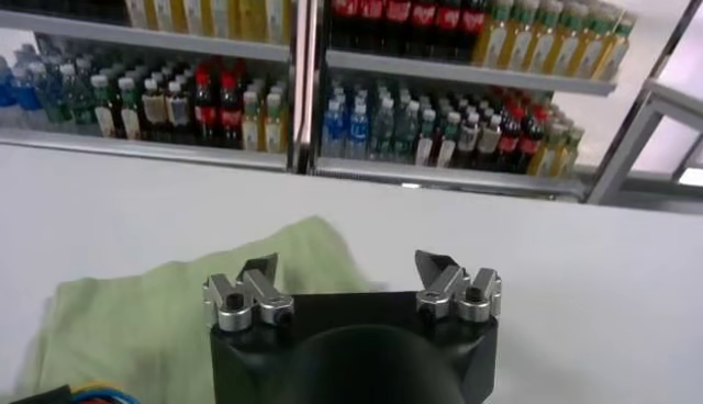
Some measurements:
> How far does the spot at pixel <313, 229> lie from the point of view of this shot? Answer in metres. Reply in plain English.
The camera is 0.250 m from the spot at pixel <313, 229>.
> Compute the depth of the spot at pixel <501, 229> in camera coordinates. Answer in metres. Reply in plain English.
About 0.283 m.
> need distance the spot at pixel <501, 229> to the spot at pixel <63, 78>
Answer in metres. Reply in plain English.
About 1.282 m, straight-line.
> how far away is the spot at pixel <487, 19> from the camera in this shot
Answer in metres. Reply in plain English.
Maybe 0.998 m.
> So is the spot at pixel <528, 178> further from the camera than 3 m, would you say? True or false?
False.
